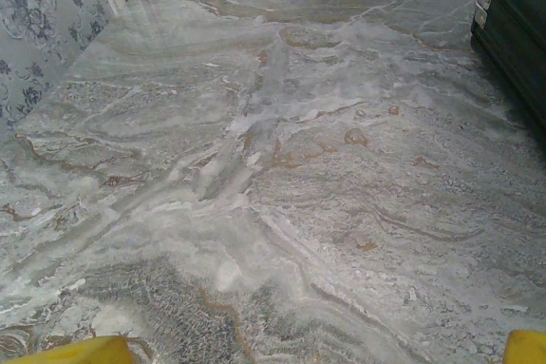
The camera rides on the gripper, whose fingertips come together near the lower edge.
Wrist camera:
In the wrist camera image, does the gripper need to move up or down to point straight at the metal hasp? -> Up.
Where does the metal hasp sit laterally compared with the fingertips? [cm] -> Right 10.5 centimetres.
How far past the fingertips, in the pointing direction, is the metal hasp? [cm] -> 19.0 centimetres.
